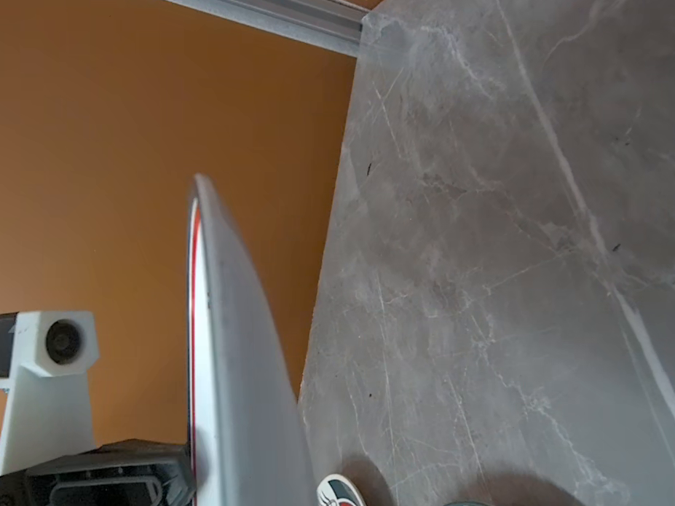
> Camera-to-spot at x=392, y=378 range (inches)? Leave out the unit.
15.4
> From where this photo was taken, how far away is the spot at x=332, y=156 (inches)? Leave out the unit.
25.2
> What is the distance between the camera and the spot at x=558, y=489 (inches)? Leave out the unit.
9.1
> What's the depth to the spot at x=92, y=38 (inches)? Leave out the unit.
21.8
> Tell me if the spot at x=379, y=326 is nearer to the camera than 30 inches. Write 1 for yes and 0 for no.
1
